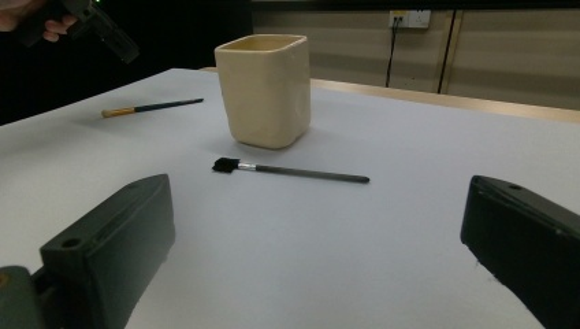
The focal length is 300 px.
> Set the gripper width for the cup @ (266, 89): how wide is it, in centimetres? Number only.
9.7
> If I'm looking through this camera, how far away is the cup @ (266, 89), in centimetres? Number only.
29.5
> How far are the gold-ferruled brush @ (151, 108) and the black brush @ (294, 170) from each other, in centimetres? Number only.
30.5
